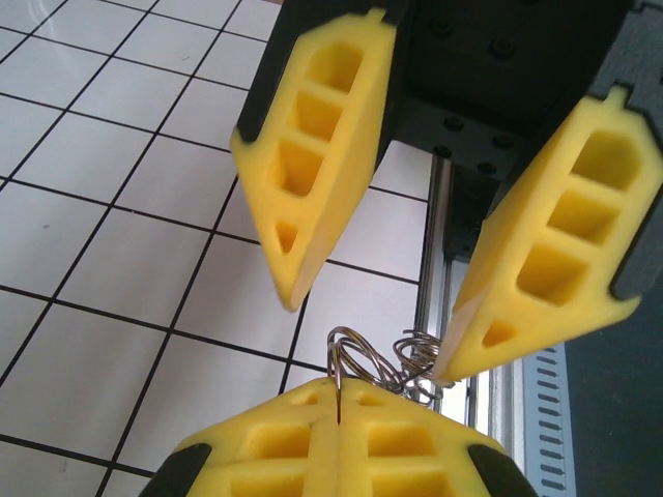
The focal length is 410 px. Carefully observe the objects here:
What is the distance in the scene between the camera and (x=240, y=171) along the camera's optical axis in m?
0.088

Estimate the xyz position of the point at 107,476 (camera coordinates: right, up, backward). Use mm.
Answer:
(-151, -154, -276)

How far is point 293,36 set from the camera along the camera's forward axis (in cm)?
8.8

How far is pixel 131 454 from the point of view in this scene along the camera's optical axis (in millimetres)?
284

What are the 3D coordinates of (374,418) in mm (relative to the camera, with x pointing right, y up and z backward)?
(8, -30, -72)

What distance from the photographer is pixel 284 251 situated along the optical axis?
8.9cm

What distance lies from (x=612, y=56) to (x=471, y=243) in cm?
33.8

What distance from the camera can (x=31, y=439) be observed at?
281mm

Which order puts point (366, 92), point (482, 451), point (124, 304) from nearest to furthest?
point (482, 451)
point (366, 92)
point (124, 304)

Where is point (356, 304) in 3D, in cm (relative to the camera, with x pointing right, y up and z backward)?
(2.4, -4.8, -36.4)

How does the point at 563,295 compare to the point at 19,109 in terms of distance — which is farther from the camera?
the point at 19,109

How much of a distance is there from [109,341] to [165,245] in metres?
0.093

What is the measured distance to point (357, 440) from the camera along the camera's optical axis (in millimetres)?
66

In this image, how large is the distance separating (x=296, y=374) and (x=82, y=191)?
0.875 feet

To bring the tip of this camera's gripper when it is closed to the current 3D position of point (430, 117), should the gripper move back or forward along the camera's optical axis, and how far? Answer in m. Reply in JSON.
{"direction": "forward", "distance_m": 0.034}

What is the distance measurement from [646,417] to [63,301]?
1.634 feet

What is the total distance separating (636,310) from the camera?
39.9cm

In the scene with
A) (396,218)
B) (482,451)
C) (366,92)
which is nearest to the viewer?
(482,451)

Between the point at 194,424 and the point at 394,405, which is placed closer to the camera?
the point at 394,405

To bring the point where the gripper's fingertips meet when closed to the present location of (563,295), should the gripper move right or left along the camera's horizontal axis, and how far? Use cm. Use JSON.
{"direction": "right", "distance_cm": 4.5}

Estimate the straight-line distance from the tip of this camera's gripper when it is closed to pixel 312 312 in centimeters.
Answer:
26.3

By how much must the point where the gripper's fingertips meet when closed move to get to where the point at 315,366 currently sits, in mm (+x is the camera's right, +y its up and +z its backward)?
(-13, -59, -239)

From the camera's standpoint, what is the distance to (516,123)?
11.9cm

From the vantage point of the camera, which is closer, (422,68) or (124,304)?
(422,68)

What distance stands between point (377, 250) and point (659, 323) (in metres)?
0.284

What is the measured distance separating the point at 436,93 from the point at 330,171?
0.058m

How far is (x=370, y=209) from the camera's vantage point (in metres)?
0.419
